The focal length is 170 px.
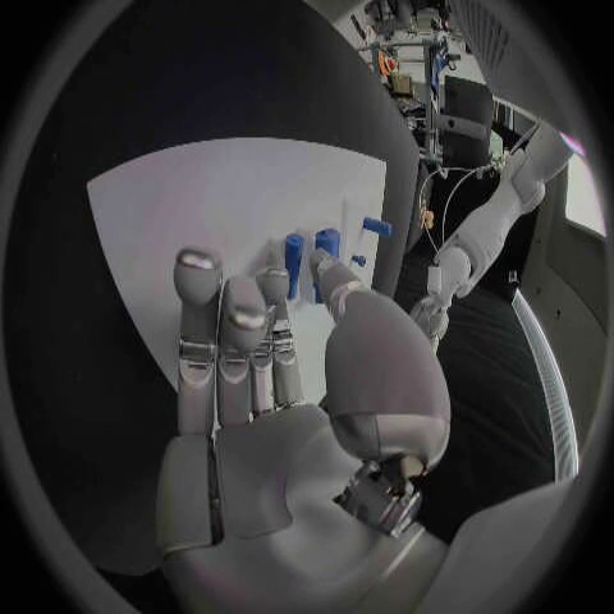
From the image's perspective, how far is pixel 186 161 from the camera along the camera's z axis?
72 mm

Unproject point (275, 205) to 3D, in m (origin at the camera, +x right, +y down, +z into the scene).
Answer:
(-0.021, -0.065, 0.128)

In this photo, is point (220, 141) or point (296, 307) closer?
point (220, 141)

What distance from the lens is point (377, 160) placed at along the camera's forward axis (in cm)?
22.9

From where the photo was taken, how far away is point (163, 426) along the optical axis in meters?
0.108

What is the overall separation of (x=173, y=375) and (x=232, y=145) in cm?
13.6

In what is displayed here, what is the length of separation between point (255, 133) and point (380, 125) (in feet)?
0.801

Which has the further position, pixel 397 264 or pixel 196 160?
pixel 397 264

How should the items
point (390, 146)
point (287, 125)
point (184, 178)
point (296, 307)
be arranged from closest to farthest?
point (184, 178), point (287, 125), point (296, 307), point (390, 146)

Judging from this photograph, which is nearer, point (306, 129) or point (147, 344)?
point (147, 344)

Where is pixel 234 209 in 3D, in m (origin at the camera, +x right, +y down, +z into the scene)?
(-0.046, -0.053, 0.105)

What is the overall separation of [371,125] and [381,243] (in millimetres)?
211

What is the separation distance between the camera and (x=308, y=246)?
0.172 metres

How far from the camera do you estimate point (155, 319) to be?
0.281 ft

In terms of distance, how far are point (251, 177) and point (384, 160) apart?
0.278m

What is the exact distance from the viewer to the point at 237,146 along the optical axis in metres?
0.091

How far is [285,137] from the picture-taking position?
0.374 feet

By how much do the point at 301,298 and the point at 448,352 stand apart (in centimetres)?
150.0

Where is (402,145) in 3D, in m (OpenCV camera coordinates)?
(0.238, -0.308, 0.301)

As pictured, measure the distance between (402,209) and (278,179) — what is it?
46.4 centimetres

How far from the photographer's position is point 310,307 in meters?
0.215

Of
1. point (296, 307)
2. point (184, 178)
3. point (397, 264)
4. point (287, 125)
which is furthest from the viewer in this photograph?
point (397, 264)

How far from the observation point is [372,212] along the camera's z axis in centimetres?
26.5
